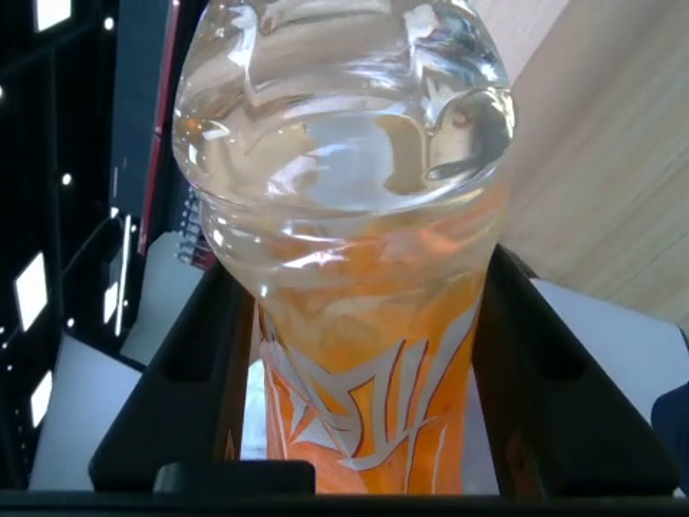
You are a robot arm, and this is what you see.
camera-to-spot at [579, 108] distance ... 34.2 cm
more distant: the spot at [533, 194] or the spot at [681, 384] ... The spot at [533, 194]
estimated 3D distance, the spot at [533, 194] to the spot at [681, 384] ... 22.5 cm
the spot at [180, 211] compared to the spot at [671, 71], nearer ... The spot at [671, 71]
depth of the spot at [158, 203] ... 211.4 cm
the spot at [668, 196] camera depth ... 23.8 cm
